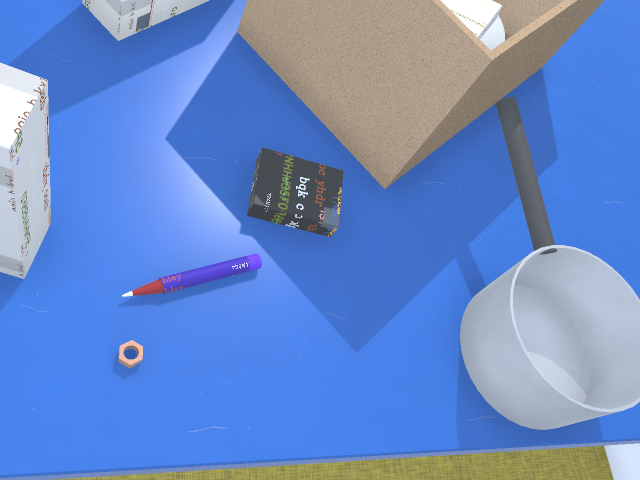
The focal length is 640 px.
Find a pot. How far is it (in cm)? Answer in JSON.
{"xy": [553, 321], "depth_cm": 73.0}
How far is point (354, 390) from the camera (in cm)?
61.3
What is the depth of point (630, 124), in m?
0.955
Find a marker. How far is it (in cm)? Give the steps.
Position in the image: (199, 276)
Endpoints: (122, 295), (260, 261)
Size in the image = sqrt((260 - 122)**2 + (295 - 261)**2) = 142 px
Real size ~ 13.2 cm
Distance = focal length * real size / size in the image = 640 * 13.2 / 142 = 59.5 cm
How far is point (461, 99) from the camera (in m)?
0.608
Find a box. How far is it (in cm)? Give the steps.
Position in the image: (296, 193)
Endpoints: (253, 181), (340, 203)
Size in the image = sqrt((340 - 253)**2 + (203 - 181)**2) = 90 px
Real size ~ 9.4 cm
Distance = focal length * real size / size in the image = 640 * 9.4 / 90 = 66.8 cm
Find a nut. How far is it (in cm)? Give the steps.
Position in the image: (134, 347)
Endpoints: (130, 341), (130, 367)
Size in the image = 367 - 341 = 26 px
Real size ~ 2.2 cm
Distance = focal length * real size / size in the image = 640 * 2.2 / 26 = 54.2 cm
